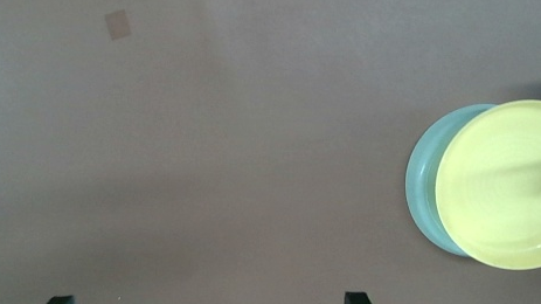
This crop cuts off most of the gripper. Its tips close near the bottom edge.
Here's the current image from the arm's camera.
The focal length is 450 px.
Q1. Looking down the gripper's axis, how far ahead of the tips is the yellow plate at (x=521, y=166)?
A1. About 11.1 inches

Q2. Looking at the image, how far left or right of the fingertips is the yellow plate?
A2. 11.3 inches to the right

